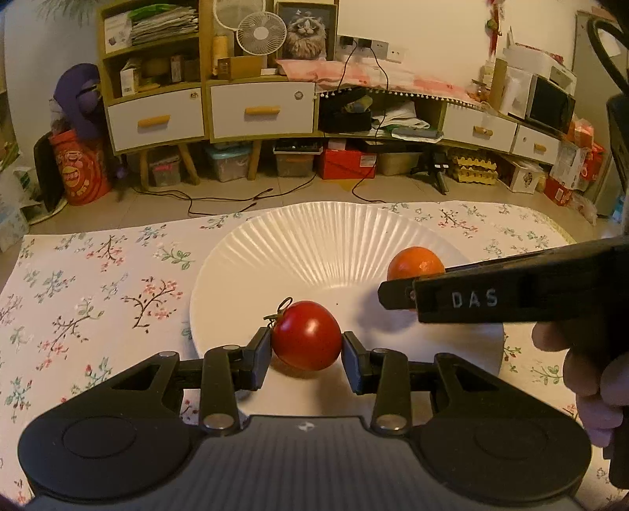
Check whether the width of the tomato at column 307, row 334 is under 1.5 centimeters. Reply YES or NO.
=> NO.
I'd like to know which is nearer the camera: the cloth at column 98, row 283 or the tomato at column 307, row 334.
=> The tomato is closer.
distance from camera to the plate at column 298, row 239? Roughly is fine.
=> 0.24 meters.
